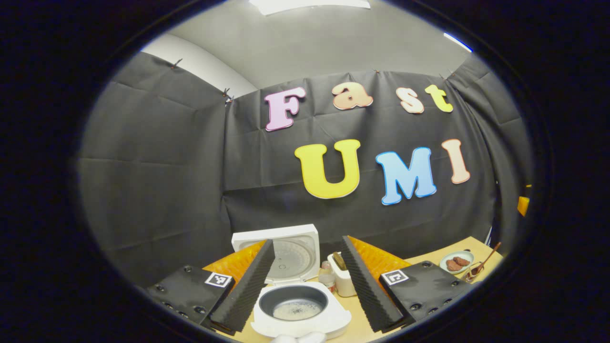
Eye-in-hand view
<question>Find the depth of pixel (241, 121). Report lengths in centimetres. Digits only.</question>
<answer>100.7</answer>
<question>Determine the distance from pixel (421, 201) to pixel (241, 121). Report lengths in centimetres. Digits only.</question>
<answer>132.8</answer>
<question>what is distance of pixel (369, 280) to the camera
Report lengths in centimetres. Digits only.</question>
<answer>6.5</answer>
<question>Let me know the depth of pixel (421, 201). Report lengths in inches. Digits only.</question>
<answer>25.6</answer>
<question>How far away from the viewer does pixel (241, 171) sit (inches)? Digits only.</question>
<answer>36.3</answer>
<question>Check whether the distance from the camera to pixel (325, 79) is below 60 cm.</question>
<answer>No.</answer>
